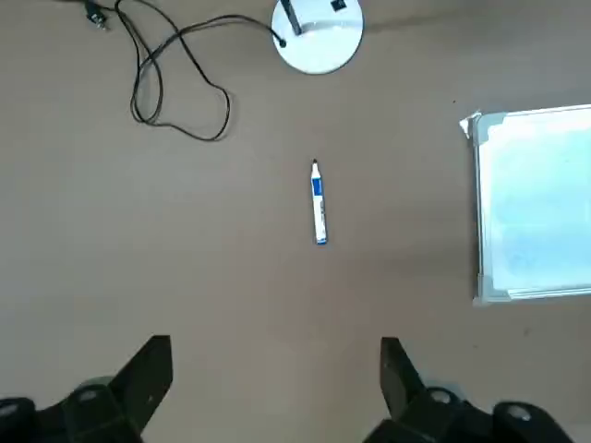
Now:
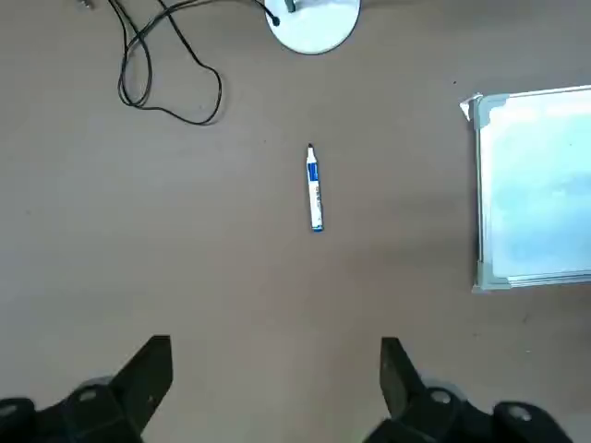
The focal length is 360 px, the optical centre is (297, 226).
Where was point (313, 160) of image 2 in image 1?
[317, 175]
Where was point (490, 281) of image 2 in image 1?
[491, 294]
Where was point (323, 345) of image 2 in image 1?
[327, 356]
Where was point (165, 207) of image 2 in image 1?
[174, 219]
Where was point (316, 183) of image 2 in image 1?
[320, 197]
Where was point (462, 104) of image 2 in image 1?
[461, 122]
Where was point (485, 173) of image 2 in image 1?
[484, 189]
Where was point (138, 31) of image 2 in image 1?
[151, 52]
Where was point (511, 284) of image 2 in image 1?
[511, 297]
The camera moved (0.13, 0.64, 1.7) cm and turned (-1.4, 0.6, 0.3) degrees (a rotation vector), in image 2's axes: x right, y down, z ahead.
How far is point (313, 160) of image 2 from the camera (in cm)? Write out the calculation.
Match in image 1: (317, 175)
Lens distortion: small
Without the rotation = (317, 175) rotated by (1.4, -0.6, -0.3) degrees = (313, 166)
Shift in y = 166 - 160 = 6 px, too small to triangulate
Depth ≈ 55.1 cm
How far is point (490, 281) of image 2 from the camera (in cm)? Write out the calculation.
Match in image 1: (491, 294)
Lens distortion: small
Without the rotation = (491, 294) rotated by (1.4, -0.6, -0.3) degrees = (486, 284)
Shift in x = 486 - 490 = -4 px, too small to triangulate
Depth ≈ 55.8 cm
